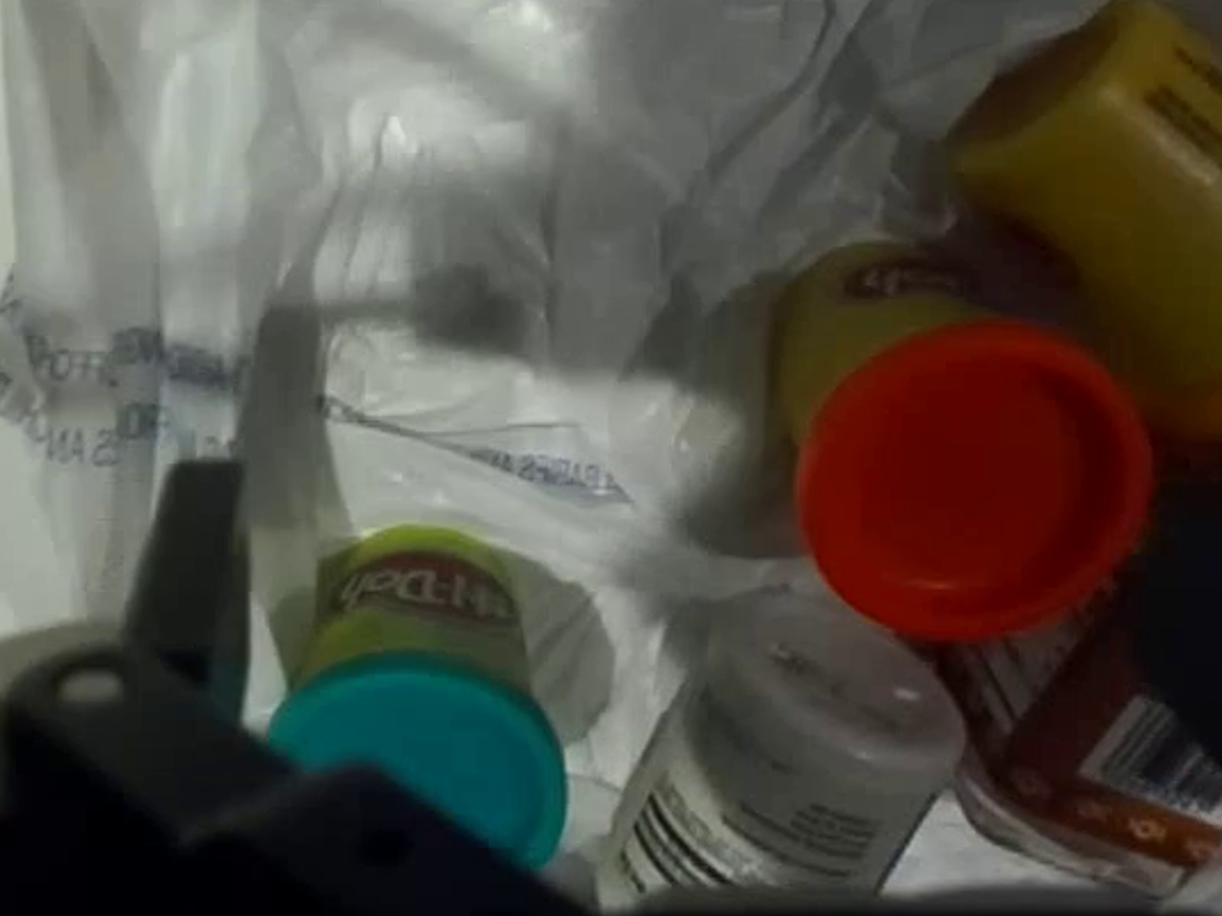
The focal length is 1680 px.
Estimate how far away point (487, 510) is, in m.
0.307
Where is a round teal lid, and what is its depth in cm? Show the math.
Pixel: (405, 718)
Edges: (306, 683), (565, 797)
Span in pixels = √((565 - 306)² + (797 - 683)²) = 283 px
Actual span ≈ 4.7 cm
Depth = focal length · actual span / span in pixels = 1680 · 4.7 / 283 = 27.9 cm
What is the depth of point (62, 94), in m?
0.234
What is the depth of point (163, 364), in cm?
25.6
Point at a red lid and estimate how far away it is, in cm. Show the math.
Pixel: (974, 471)
Edges: (813, 555), (1134, 407)
Span in pixels = √((1134 - 813)² + (555 - 407)²) = 353 px
Actual span ≈ 5.0 cm
Depth = focal length · actual span / span in pixels = 1680 · 5.0 / 353 = 23.8 cm
